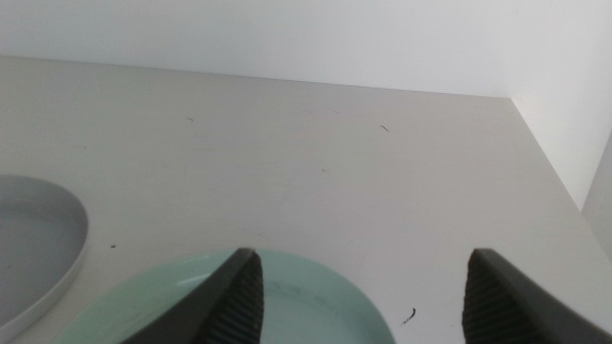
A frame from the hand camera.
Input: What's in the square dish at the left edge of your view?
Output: That dish is round, not square, and it looks empty.
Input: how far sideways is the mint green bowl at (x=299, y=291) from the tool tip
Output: 3.5 centimeters to the left
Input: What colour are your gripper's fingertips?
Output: They look black.
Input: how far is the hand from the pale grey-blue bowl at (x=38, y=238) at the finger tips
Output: 32.5 centimeters
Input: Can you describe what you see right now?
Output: I see two round dishes, one pale green and one grey, partly in view on a plain light surface with a few small dark marks, and the dark tips of my gripper at the bottom.
